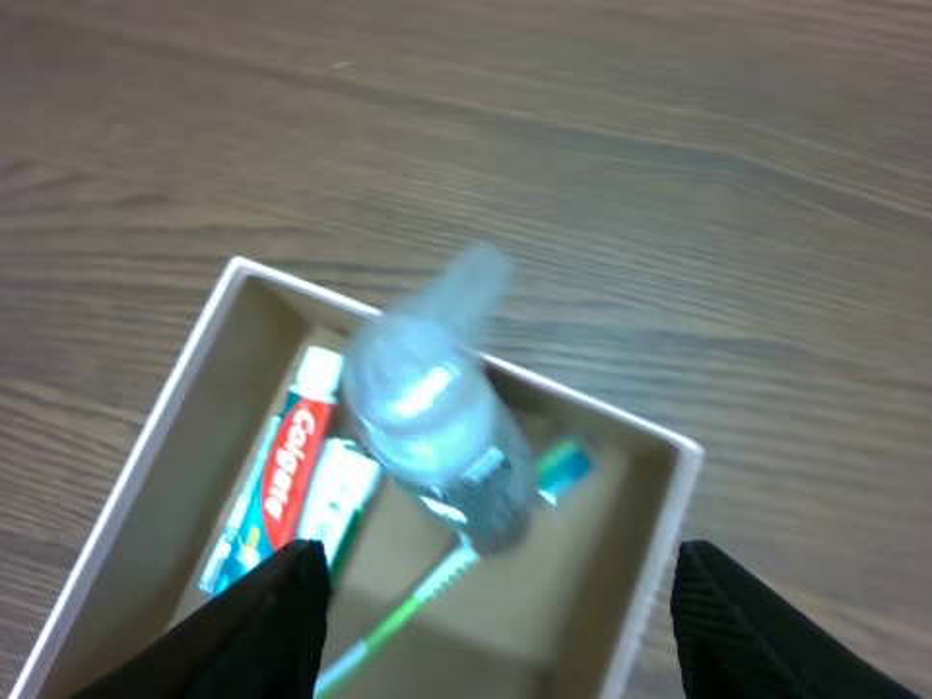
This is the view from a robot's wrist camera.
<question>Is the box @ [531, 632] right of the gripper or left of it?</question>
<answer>I'm going with right.</answer>
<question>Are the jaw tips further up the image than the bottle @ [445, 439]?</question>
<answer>No.</answer>
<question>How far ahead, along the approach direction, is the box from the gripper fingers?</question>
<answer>14.9 cm forward.</answer>
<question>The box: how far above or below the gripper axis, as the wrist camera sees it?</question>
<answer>Shift 18.3 cm down to line up.</answer>
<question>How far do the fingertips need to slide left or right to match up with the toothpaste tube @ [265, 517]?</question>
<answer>Best guess: 9.9 cm to the left.</answer>
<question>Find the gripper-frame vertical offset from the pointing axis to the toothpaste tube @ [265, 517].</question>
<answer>Move 11.0 cm down.</answer>
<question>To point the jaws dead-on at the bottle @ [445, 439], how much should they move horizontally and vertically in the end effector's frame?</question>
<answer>Move the gripper 1.4 cm to the left and 3.4 cm down.</answer>
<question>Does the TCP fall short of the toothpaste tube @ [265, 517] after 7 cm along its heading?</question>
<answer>Yes.</answer>
